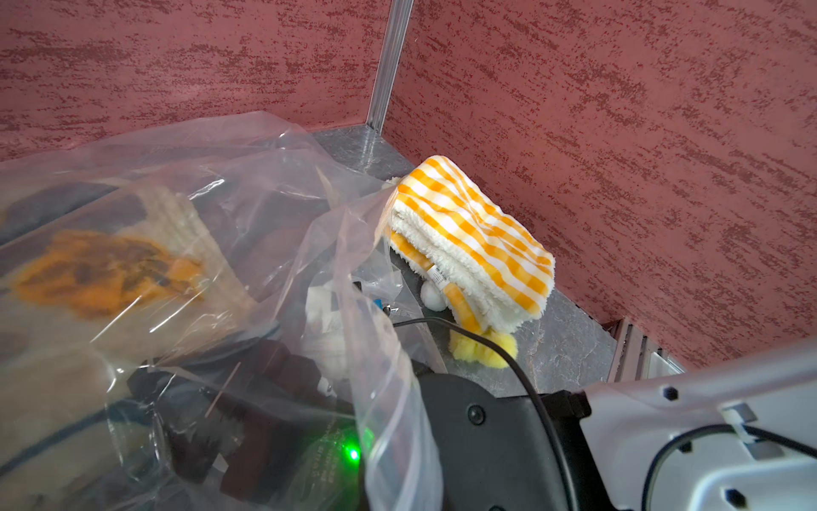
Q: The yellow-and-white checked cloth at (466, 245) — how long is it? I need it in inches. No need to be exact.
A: Approx. 10 in
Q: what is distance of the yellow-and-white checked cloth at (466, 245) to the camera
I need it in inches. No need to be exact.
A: Approx. 15 in
